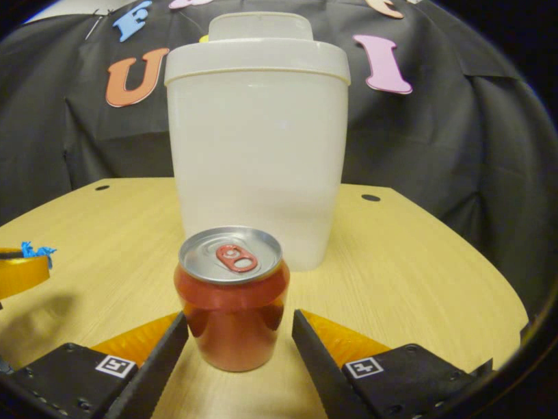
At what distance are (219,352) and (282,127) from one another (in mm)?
212

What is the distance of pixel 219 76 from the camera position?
16.5 cm

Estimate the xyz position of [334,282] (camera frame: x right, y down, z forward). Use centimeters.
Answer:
(6.7, 9.5, 23.9)

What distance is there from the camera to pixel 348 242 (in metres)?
0.334

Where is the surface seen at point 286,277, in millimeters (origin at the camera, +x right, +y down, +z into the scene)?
(5, 42, 114)

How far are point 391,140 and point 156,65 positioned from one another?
0.893m

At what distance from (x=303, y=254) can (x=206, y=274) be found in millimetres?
176

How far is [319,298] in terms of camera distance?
21.3 centimetres

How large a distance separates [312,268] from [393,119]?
62.8cm

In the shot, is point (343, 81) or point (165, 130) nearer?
point (343, 81)

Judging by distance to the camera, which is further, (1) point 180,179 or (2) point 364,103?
(2) point 364,103

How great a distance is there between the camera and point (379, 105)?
57.3 centimetres

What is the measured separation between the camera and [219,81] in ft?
0.550

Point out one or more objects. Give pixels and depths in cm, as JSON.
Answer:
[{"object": "red can", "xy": [232, 298], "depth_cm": 9.3}, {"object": "white bin", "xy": [256, 144], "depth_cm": 19.9}]

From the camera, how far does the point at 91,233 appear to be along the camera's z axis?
293 mm

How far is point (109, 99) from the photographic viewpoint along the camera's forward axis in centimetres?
57.5

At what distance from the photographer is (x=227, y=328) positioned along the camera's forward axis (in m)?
0.097
